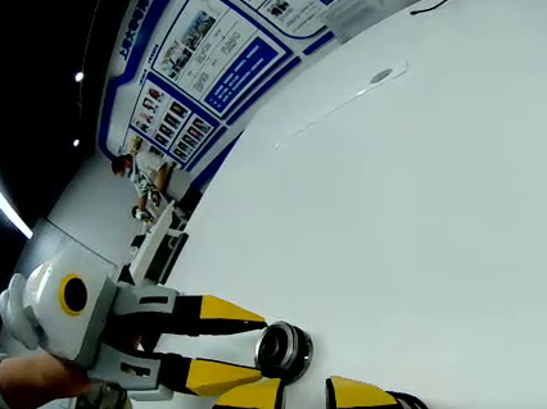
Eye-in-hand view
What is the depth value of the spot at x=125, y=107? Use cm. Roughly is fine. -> About 296 cm.
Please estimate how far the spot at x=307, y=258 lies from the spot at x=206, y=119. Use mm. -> Looks like 2881 mm.
